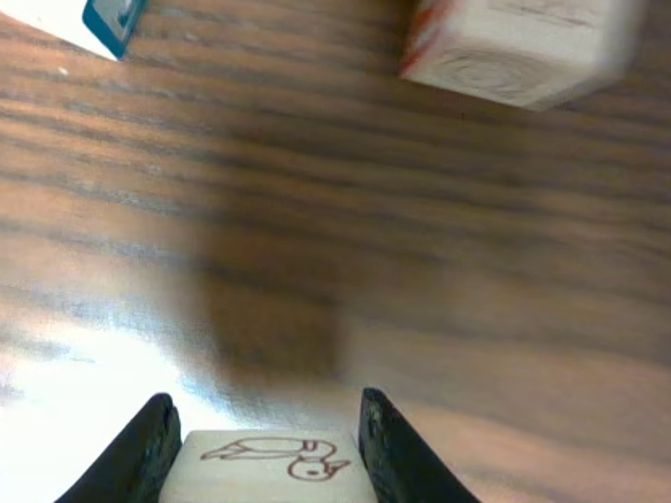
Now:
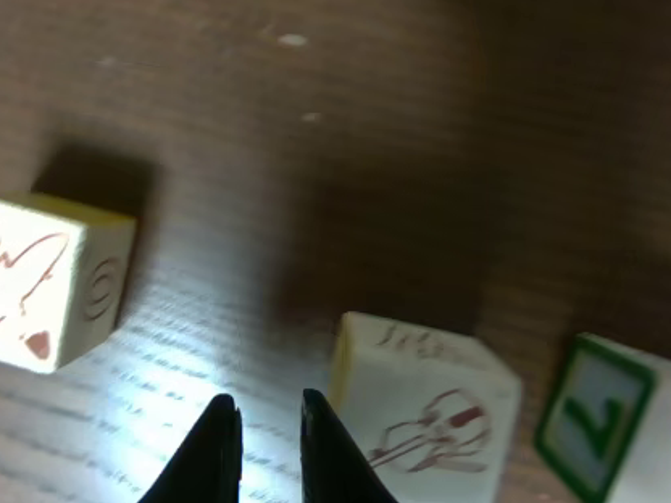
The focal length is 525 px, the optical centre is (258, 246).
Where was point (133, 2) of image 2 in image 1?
out of view
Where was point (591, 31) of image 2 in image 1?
out of view
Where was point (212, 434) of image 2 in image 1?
on the gripper
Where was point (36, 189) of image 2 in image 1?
out of view
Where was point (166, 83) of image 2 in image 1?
out of view
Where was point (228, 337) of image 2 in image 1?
out of view
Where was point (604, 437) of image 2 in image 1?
on the gripper
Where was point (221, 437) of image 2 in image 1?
on the gripper
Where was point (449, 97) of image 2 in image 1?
out of view
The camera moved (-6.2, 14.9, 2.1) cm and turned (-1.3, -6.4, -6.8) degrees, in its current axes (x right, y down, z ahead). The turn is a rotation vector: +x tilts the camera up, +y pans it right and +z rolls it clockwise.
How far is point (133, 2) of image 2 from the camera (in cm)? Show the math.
Same point in image 1: out of view, so can't triangulate
Depth by eye ≈ 12.4 cm
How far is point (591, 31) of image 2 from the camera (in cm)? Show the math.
Same point in image 1: out of view, so can't triangulate
Depth by eye ≈ 11.3 cm
